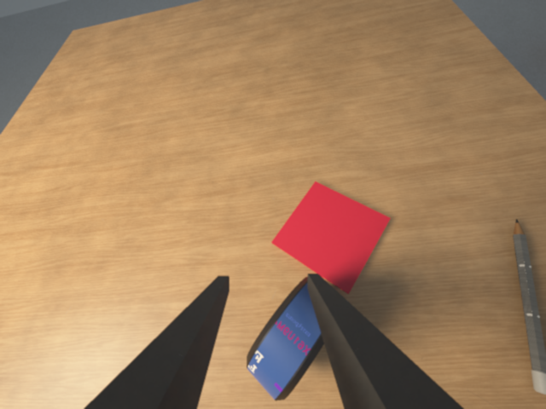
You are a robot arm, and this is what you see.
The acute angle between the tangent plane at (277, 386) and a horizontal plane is 44 degrees.
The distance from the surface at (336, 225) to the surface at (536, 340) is 17.7 centimetres.
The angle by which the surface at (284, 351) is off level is 15 degrees.
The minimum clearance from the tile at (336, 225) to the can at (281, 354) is 2.2 centimetres.
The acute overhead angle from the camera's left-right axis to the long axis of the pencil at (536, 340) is 73 degrees.
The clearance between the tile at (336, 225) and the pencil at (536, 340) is 11.0 centimetres.
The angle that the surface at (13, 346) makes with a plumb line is 90 degrees.
